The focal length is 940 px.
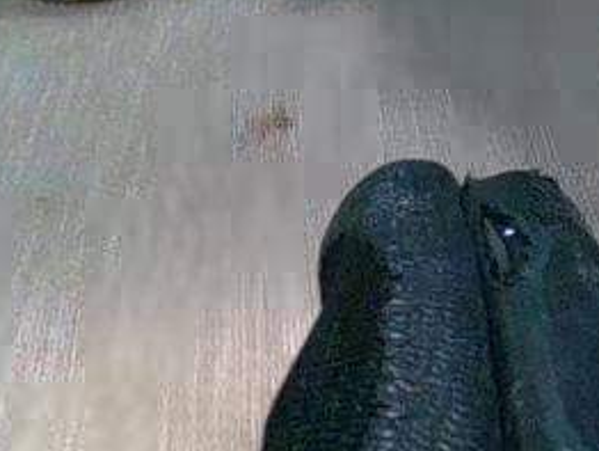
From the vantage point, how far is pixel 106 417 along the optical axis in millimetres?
192

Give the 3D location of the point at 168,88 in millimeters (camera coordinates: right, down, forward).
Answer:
(-37, -38, 260)

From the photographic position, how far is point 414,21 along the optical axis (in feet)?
0.855

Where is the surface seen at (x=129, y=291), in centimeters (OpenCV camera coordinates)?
(-3.8, 1.5, 21.3)

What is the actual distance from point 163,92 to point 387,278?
0.643 ft

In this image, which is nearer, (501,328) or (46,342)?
(501,328)

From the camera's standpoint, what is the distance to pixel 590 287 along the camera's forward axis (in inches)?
2.82

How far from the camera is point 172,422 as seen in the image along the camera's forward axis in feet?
0.617

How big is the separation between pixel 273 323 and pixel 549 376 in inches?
5.44

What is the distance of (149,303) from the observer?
209 millimetres

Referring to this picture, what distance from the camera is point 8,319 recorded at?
0.702ft

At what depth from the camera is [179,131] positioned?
0.807 feet

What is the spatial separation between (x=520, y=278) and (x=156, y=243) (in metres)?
0.156

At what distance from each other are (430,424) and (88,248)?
17.2cm

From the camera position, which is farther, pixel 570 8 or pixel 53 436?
pixel 570 8

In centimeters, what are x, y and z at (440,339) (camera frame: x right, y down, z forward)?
(1.0, 0.8, 6.6)

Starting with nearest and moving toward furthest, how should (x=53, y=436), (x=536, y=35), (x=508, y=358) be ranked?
(x=508, y=358), (x=53, y=436), (x=536, y=35)

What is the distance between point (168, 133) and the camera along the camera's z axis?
0.247m

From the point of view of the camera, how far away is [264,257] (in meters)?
0.212

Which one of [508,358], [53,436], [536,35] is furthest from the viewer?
[536,35]

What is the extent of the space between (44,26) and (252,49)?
0.237 feet

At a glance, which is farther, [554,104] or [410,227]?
[554,104]
